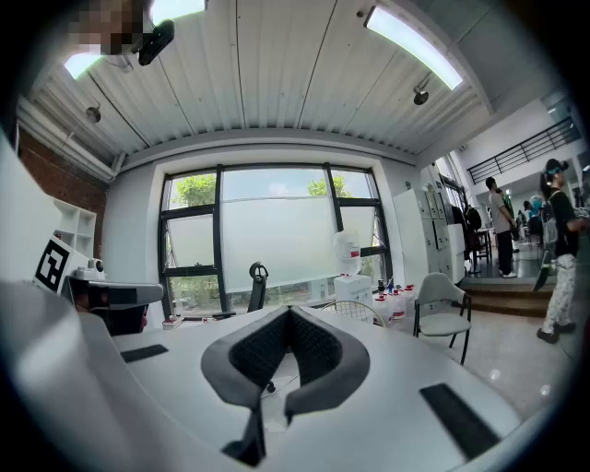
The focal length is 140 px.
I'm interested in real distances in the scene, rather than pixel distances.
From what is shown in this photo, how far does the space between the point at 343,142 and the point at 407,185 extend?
1155 mm

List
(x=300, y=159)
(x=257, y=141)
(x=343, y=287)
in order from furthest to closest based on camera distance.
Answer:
1. (x=300, y=159)
2. (x=257, y=141)
3. (x=343, y=287)

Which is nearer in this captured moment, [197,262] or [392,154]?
[197,262]

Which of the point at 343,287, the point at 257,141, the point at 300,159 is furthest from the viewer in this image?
the point at 300,159

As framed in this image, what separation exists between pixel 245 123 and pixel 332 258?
220.7 cm

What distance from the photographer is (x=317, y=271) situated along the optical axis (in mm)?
1910

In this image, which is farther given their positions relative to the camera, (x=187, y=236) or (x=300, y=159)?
(x=300, y=159)

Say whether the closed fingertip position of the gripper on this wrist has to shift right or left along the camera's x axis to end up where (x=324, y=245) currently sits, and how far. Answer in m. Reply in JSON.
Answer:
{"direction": "right", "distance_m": 0.465}

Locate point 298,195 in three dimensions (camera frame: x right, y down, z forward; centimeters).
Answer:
(8.9, -62.5, 199.5)

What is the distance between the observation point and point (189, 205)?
169.3 cm

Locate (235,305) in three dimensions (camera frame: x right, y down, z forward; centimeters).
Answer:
(-75.2, 89.6, 167.4)

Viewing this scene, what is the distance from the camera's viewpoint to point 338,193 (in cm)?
215.8

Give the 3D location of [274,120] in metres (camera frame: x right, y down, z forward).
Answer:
(-0.234, -1.548, 1.494)

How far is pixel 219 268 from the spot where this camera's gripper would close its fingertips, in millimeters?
1781

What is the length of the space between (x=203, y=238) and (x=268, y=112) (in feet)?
6.008

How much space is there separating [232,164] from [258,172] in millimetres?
410

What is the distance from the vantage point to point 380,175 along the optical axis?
6.787ft

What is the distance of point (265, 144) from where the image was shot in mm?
1655

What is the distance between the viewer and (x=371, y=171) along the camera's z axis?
2.256m

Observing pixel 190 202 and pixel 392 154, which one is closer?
pixel 190 202

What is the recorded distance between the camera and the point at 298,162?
6.654ft

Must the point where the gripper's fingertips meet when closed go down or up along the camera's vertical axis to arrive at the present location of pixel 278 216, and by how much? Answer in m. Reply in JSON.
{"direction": "up", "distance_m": 0.360}

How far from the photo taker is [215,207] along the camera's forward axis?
5.540ft

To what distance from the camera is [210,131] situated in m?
1.440

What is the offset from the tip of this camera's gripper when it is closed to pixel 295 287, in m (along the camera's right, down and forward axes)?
(0.053, 0.625, 1.761)

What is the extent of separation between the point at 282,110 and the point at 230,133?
72.4 centimetres

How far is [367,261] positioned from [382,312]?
93.0 centimetres
